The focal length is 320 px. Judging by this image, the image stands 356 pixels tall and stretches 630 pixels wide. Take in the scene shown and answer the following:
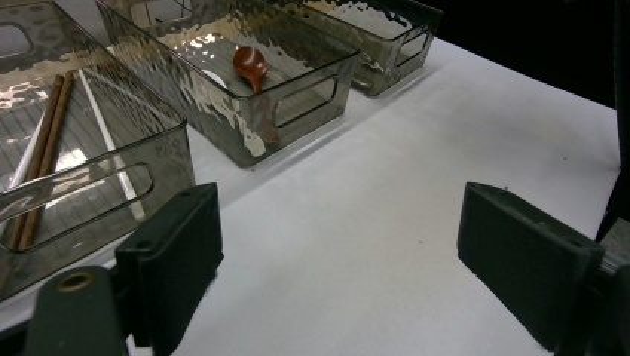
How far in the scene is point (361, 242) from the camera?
0.847 ft

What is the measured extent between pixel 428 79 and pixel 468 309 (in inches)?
13.26

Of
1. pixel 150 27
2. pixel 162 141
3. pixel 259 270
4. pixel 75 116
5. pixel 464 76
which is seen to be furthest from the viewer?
pixel 464 76

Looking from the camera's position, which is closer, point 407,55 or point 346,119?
point 346,119

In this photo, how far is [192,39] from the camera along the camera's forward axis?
1.484 feet

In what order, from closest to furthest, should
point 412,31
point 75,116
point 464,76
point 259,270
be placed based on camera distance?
point 259,270, point 75,116, point 412,31, point 464,76

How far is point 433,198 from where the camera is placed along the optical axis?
0.301m

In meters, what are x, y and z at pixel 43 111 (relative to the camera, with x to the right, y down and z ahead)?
(-0.268, -0.066, 0.316)

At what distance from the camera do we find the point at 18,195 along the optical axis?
0.541 feet

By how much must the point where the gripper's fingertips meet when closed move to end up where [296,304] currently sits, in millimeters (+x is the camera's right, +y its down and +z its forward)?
(-22, 78, 104)

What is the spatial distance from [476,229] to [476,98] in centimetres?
41.5

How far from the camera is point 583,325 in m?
0.063

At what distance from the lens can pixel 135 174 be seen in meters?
0.269

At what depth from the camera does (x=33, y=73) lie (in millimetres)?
348

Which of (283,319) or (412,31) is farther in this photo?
(412,31)

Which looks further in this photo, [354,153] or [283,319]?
[354,153]

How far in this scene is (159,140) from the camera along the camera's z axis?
20.7 cm

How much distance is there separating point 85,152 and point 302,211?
200 mm

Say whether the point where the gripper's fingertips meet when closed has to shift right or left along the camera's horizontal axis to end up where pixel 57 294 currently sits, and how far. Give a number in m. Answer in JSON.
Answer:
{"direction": "left", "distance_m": 0.056}

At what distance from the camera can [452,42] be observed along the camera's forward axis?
62.6 cm

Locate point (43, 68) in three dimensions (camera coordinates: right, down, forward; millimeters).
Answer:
(-299, -121, 353)

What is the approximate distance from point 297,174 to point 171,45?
0.287m

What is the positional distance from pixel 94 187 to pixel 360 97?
30.0 cm

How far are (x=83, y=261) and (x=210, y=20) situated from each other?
37.0 cm

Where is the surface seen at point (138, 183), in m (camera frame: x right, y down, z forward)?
(-0.144, 0.004, 0.264)

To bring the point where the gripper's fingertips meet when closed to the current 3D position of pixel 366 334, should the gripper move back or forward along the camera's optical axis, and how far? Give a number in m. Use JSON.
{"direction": "forward", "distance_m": 0.096}

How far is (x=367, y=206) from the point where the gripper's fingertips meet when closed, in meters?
0.175
